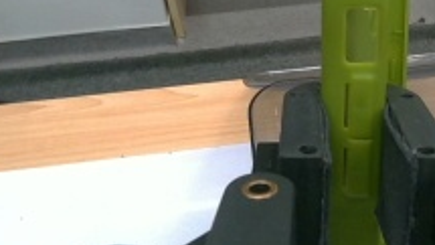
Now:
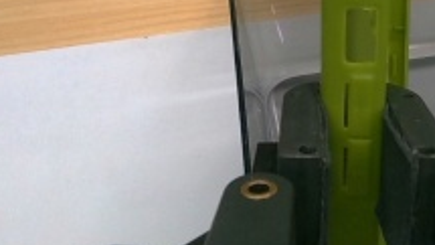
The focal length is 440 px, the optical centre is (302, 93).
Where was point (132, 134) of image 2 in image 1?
[157, 236]
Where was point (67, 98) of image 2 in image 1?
[103, 203]
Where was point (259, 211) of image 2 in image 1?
on the gripper
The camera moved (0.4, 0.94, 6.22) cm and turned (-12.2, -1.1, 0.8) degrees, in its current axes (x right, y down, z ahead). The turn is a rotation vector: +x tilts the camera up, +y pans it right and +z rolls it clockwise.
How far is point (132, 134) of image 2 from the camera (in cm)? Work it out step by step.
Match in image 1: (157, 236)
Lens distortion: small
Without the rotation = (157, 236) rotated by (12.2, 1.1, -0.8) degrees = (174, 139)
Parallax in x = 174 - 132 = 42 px
Pixels from centre = 174 - 302 = -128 px
Depth = (focal length * move right - pixels from centre * move ahead) / parallax = (440 * 0.4 - (-128) * 6.22) / 42 = (176 - (-796.16)) / 42 = 972.16 / 42 = 23.1 cm
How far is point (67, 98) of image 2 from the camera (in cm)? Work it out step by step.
Match in image 1: (103, 203)
Lens distortion: small
Without the rotation = (103, 203) rotated by (12.2, 1.1, -0.8) degrees = (120, 109)
Parallax in x = 120 - 67 = 53 px
Pixels from centre = 120 - 302 = -182 px
Depth = (focal length * move right - pixels from centre * move ahead) / parallax = (440 * 0.4 - (-182) * 6.22) / 53 = (176 - (-1132.04)) / 53 = 1308.04 / 53 = 24.7 cm
